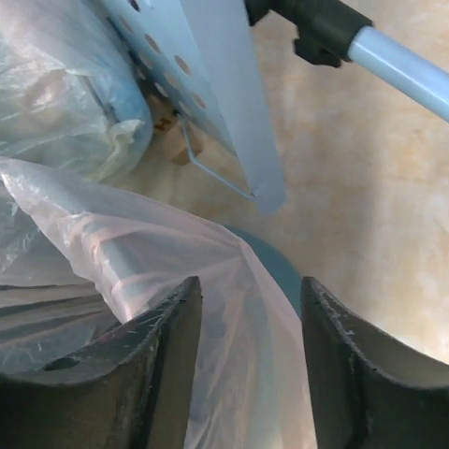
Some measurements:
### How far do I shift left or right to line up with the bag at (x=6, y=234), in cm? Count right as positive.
-12.2

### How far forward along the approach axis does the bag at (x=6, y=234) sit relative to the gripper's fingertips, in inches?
1.8

